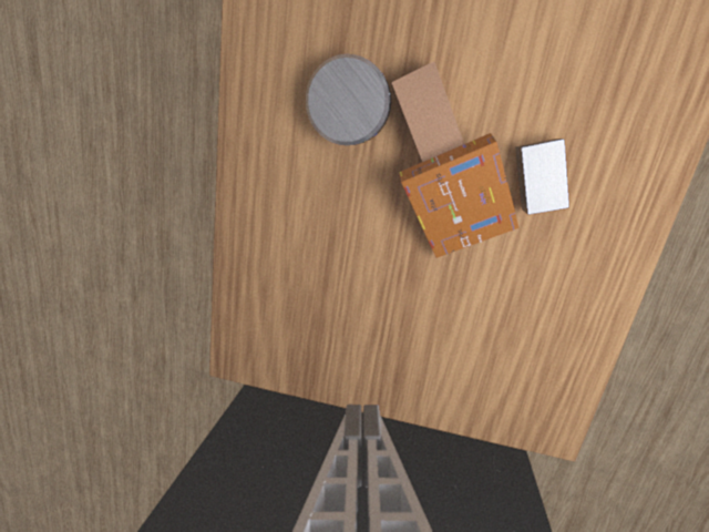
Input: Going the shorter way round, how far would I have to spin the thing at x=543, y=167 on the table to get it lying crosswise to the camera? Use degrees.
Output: 78
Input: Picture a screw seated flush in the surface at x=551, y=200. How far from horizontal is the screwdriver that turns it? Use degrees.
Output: 90
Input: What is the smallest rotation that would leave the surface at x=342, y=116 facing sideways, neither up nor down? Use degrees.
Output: 90
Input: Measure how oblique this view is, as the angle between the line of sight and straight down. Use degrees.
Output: 20
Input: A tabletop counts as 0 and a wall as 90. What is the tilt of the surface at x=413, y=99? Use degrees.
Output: 0
